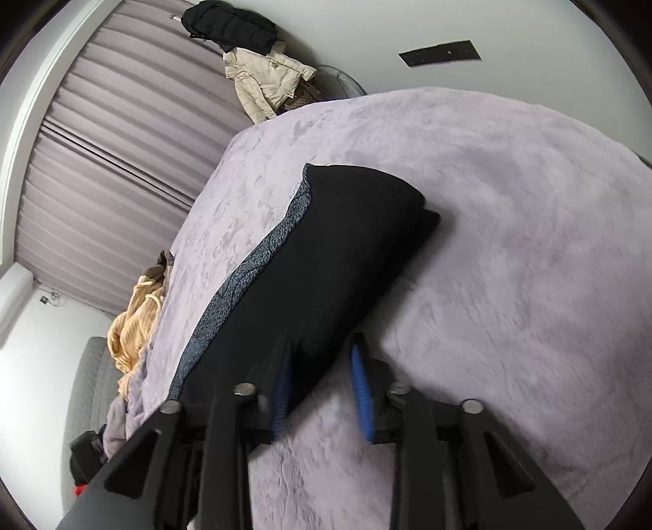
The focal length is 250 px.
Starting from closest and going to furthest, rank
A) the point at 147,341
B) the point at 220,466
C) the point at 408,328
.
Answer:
1. the point at 220,466
2. the point at 408,328
3. the point at 147,341

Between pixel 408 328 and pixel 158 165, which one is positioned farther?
pixel 158 165

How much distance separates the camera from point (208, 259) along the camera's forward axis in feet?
1.380

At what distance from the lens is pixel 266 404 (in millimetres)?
72

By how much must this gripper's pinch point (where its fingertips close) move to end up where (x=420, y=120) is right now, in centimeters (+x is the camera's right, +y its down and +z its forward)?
(6.9, -15.0, 1.5)

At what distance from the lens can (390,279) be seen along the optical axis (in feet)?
0.388

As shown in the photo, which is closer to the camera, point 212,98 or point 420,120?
point 420,120

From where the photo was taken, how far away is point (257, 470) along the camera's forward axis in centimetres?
13.0

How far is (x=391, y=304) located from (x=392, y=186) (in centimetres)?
5.8

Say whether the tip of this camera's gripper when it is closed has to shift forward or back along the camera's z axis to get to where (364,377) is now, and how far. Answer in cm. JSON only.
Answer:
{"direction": "back", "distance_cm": 4.4}

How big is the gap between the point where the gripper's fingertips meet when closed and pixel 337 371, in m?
0.014

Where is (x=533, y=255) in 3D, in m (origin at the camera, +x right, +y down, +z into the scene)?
(0.079, -0.009, 0.069)

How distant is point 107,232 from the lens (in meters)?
1.368

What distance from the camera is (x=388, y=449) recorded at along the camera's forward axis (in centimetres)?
8.4

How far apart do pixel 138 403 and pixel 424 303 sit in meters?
1.017

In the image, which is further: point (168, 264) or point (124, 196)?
point (124, 196)

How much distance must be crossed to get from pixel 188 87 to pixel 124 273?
4.867 feet

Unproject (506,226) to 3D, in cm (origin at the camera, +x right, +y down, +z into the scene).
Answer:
(7.6, -2.1, 8.1)

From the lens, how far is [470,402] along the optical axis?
65 millimetres

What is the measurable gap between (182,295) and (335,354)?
0.522 metres

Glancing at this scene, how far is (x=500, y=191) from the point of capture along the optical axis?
8.7cm

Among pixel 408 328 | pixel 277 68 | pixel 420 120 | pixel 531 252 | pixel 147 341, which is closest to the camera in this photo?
pixel 531 252

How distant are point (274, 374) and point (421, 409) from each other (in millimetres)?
53

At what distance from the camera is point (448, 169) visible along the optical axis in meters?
0.114

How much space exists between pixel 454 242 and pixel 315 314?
7.6 centimetres

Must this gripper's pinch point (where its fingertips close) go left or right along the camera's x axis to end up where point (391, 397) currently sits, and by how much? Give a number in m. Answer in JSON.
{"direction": "right", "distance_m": 0.021}

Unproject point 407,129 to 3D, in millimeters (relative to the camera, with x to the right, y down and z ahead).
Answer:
(62, -108, 151)
